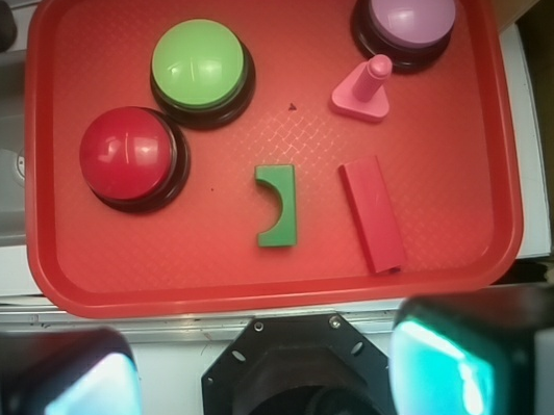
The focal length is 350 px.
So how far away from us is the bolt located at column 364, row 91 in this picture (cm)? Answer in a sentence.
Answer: The bolt located at column 364, row 91 sits about 27.3 cm away.
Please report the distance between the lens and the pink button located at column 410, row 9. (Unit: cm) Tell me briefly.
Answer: Estimated at 27.1 cm.
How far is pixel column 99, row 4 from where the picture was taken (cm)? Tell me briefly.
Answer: About 29.6 cm from the camera.
